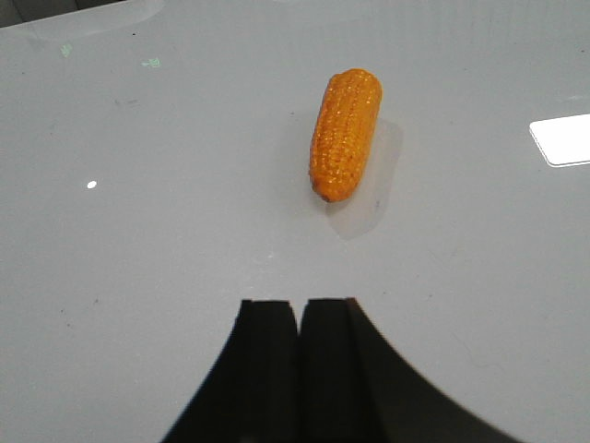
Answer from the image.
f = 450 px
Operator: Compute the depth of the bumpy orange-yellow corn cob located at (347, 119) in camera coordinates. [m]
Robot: 0.330 m.
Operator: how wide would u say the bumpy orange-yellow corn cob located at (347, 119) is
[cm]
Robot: 4.1 cm.
